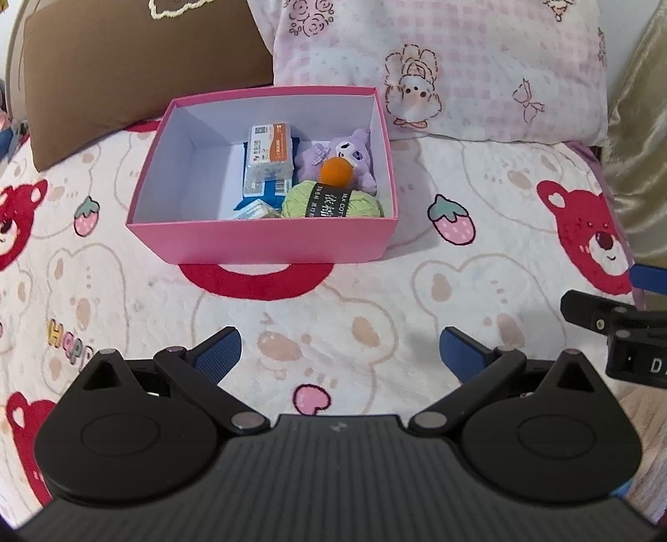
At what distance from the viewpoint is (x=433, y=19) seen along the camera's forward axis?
0.343 metres

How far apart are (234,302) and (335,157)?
0.214 meters

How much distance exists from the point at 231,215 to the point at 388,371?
0.919 feet

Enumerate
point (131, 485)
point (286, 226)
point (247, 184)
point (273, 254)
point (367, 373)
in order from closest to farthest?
point (131, 485) < point (286, 226) < point (367, 373) < point (273, 254) < point (247, 184)

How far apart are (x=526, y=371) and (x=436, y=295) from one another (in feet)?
0.939

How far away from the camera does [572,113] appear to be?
40.0 cm

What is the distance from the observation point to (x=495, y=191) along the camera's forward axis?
0.428 meters

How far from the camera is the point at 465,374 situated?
0.368ft

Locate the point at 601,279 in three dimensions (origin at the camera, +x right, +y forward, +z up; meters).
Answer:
(0.421, 0.360, -0.037)

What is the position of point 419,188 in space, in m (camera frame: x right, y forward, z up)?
(0.118, 0.425, 0.097)

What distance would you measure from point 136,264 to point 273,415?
271 mm

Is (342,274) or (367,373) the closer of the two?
(367,373)

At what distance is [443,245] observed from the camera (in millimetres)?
390

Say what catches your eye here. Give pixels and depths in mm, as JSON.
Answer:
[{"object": "brown pillow", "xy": [136, 63], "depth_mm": 372}, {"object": "orange-and-white packet", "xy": [268, 151], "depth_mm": 381}, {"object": "blue pack", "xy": [271, 189], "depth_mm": 393}, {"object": "pink box", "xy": [266, 245], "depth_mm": 328}, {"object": "green yarn ball", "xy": [331, 201], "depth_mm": 330}, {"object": "purple plush", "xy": [354, 151], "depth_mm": 405}]

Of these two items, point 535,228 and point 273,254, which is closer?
point 273,254

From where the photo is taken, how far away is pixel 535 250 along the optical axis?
386 mm

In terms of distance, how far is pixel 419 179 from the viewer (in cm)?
43.1

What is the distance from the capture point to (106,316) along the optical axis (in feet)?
1.084
